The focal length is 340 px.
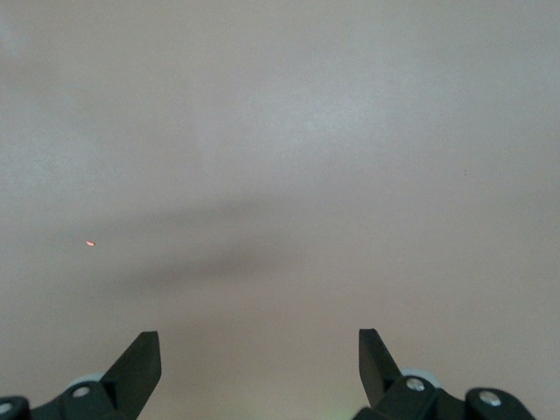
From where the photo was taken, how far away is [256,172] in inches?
23.98

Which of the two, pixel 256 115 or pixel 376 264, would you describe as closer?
pixel 256 115

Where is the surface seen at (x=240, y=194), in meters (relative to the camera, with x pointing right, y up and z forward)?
(-0.076, 0.030, 0.615)

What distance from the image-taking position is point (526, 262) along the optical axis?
2.130ft

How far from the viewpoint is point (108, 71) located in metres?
0.573

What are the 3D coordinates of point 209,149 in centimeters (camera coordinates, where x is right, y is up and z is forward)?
(-12.9, 11.0, 60.0)

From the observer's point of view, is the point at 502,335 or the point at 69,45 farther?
the point at 502,335

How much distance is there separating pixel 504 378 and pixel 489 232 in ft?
1.043

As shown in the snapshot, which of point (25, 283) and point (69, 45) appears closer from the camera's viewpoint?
point (69, 45)

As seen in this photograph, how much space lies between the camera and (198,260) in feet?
2.086

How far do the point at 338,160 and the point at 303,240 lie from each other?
0.159 m

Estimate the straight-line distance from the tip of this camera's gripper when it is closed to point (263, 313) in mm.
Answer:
513

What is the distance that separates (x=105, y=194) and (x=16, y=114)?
0.654ft

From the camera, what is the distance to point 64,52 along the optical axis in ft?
1.856

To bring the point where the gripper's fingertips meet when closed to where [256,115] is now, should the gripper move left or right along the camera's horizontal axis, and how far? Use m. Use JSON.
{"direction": "left", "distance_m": 0.034}

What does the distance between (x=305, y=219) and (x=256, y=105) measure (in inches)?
8.67

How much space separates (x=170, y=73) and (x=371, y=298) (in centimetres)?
55.2

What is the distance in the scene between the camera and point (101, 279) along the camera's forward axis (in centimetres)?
63.8

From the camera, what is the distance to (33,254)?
62.7 centimetres

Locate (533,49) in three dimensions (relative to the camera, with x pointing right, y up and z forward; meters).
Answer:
(0.434, 0.280, 0.580)

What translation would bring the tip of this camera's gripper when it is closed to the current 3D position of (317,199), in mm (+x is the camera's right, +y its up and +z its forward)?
(75, 82, 455)

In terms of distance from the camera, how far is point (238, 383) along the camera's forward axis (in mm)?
683

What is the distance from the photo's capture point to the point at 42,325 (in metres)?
0.652

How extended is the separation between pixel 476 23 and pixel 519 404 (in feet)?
2.173

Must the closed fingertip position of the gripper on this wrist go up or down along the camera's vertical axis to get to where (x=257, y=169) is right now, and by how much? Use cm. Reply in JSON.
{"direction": "up", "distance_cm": 13.5}
